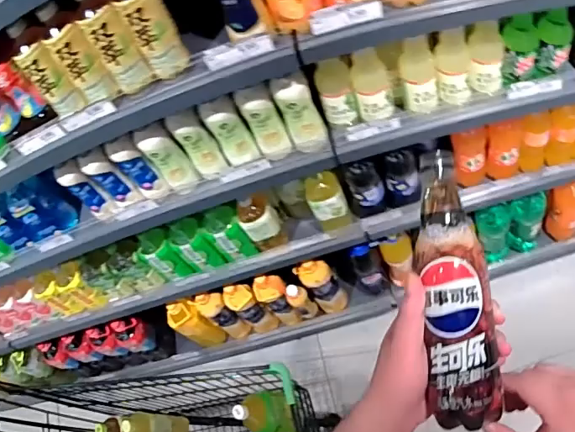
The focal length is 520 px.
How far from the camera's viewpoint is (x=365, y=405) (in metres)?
0.41

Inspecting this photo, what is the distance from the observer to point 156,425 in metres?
1.14

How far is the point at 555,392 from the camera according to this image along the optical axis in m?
0.38

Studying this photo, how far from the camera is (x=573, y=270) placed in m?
1.52

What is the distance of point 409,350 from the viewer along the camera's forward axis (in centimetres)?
40.4

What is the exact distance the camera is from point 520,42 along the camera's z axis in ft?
2.63
